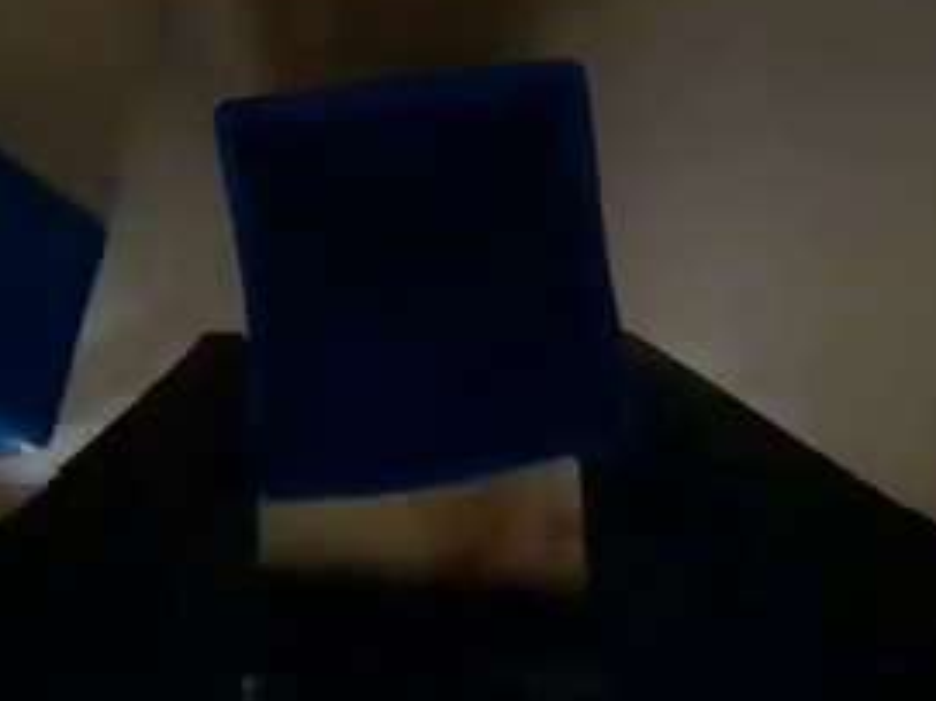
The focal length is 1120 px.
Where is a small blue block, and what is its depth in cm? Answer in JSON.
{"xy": [412, 184], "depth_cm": 9.1}
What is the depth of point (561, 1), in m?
0.107
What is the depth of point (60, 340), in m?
0.139
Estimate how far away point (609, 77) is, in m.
0.115
